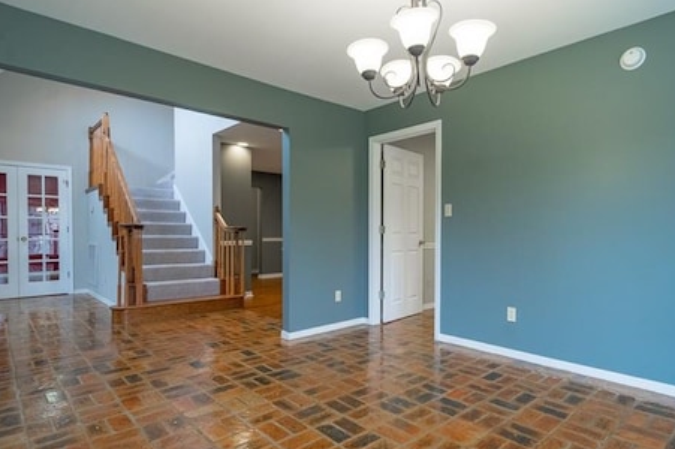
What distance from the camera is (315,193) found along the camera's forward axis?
13.9ft

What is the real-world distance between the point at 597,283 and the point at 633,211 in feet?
1.84

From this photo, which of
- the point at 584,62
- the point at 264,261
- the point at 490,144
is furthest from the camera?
the point at 264,261

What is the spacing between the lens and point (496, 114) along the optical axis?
136 inches

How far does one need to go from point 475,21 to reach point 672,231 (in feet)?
6.49

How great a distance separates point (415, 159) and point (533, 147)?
1.97m

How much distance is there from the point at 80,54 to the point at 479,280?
11.5 ft

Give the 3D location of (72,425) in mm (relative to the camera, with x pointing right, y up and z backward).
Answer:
(-1465, -1126, -2210)

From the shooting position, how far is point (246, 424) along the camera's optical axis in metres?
2.19

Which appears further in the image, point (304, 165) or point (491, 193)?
point (304, 165)

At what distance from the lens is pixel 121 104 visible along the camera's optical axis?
761cm

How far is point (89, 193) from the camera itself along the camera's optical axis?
7028 mm

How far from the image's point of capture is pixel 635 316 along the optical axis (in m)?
2.64

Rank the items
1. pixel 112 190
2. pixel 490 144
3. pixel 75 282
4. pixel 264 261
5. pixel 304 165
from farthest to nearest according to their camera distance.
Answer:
1. pixel 264 261
2. pixel 75 282
3. pixel 112 190
4. pixel 304 165
5. pixel 490 144

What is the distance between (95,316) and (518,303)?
193 inches

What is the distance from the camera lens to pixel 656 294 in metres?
2.56

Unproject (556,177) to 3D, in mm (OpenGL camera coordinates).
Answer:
(1720, 361, -3076)

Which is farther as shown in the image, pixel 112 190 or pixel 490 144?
pixel 112 190

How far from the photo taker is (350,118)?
462cm

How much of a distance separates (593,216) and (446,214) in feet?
4.07

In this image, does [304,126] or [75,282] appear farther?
[75,282]

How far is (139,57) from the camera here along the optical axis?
317cm

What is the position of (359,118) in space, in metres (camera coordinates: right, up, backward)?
(0.28, 1.20, -4.70)
